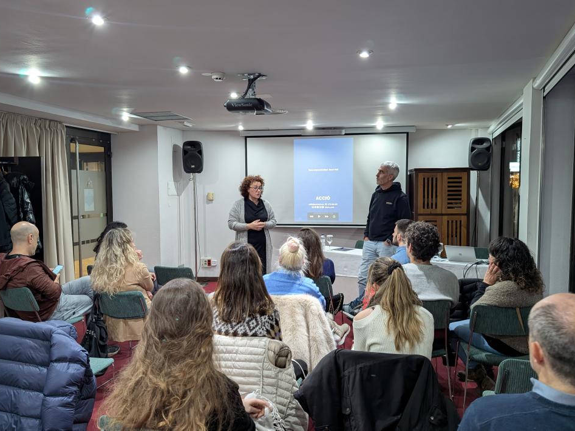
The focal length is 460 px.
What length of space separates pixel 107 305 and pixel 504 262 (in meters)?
2.79

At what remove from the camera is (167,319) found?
4.34 ft

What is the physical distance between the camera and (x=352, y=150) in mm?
7637

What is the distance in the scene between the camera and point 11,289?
10.7 ft

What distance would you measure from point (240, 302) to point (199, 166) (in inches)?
222

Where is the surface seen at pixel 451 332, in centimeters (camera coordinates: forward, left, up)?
(313, -111, -80)

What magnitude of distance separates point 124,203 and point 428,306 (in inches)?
227

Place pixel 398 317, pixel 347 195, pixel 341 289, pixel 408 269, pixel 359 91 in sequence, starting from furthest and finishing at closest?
1. pixel 347 195
2. pixel 341 289
3. pixel 359 91
4. pixel 408 269
5. pixel 398 317

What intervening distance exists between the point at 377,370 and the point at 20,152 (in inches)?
201

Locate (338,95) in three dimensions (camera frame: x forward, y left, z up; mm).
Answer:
(4760, -530, 1254)

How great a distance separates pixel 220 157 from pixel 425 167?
352cm

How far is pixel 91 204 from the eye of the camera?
6.85 m

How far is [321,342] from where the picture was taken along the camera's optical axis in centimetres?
265

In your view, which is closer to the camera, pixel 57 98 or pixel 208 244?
pixel 57 98

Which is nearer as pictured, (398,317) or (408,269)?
(398,317)

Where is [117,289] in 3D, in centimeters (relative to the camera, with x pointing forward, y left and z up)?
(350, 131, -58)

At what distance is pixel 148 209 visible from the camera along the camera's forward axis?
723 cm

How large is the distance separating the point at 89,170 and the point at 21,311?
12.5 feet

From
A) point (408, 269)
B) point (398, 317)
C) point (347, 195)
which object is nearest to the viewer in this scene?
point (398, 317)

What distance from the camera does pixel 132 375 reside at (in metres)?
1.30

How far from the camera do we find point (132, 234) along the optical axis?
3.72 metres

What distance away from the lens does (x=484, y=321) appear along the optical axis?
267 centimetres

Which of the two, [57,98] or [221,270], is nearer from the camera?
[221,270]
